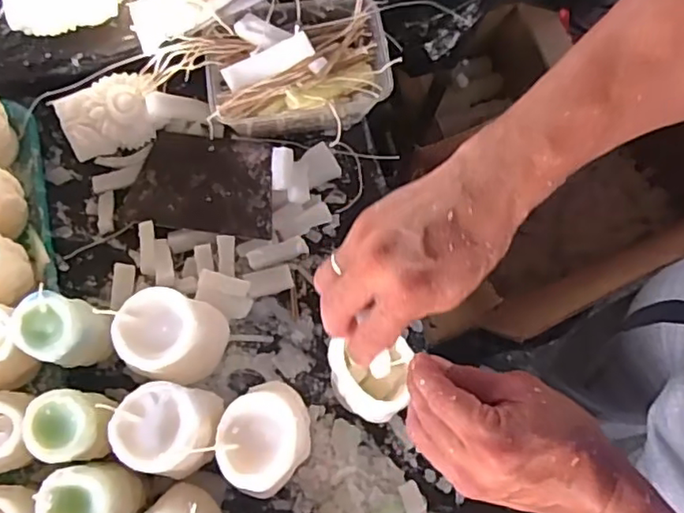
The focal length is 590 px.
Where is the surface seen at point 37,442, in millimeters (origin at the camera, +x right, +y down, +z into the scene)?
(-217, 132, 408)

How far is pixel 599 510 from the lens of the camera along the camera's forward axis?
34.6 cm

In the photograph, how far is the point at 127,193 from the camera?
0.56 metres

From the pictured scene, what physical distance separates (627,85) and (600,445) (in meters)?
0.21

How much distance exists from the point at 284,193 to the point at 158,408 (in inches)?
9.21

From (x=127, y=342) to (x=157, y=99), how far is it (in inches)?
9.31

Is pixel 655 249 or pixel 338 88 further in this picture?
pixel 655 249

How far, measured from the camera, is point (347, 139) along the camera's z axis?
2.005 ft

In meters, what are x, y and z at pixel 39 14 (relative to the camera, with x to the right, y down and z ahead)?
(-0.280, -0.225, 0.532)

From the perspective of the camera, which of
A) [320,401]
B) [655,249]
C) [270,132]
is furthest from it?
[655,249]

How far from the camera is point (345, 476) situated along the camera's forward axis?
1.650 feet

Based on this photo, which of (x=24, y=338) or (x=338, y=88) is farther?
(x=338, y=88)

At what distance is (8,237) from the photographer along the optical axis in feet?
1.68

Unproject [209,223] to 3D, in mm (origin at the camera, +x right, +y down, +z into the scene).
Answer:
(-124, -31, 547)

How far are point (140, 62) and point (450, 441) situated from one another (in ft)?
1.43

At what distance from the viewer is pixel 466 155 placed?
37.2cm

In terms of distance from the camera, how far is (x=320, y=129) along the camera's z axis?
1.973ft

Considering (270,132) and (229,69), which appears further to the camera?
(270,132)

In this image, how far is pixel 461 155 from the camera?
1.231 ft

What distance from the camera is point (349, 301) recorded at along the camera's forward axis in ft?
1.22

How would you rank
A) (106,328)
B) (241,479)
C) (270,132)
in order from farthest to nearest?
(270,132) > (106,328) > (241,479)

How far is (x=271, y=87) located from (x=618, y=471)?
403 millimetres

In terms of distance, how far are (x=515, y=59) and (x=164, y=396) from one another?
1.25 metres
